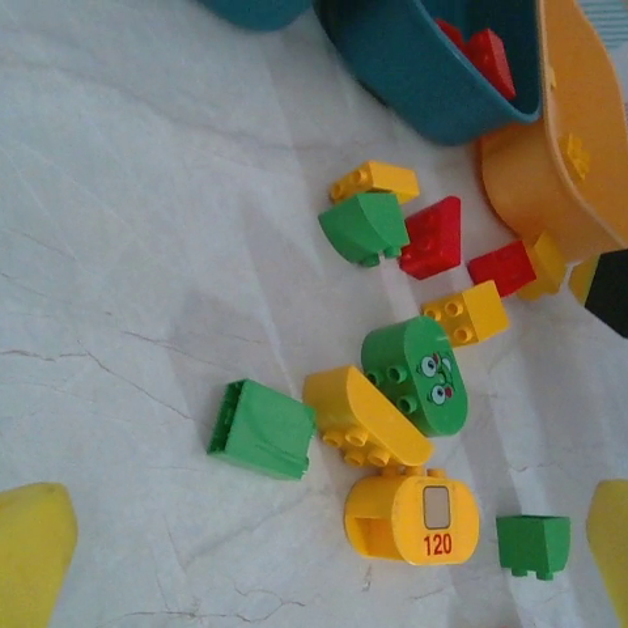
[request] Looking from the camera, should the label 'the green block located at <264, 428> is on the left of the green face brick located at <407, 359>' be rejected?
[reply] no
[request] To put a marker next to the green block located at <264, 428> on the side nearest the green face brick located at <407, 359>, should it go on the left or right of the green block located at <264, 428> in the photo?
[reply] right
